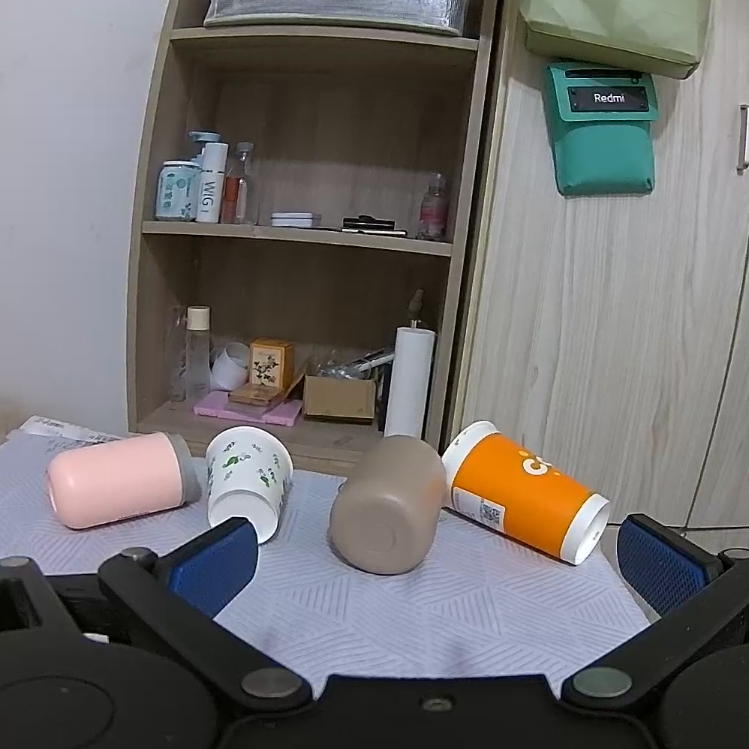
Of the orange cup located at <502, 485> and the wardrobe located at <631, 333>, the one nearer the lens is the orange cup.
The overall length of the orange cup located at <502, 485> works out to 5.9 inches.
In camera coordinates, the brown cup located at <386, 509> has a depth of 14.7 inches.
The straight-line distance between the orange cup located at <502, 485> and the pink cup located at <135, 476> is 11.6 inches.
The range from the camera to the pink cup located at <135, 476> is 15.1 inches.
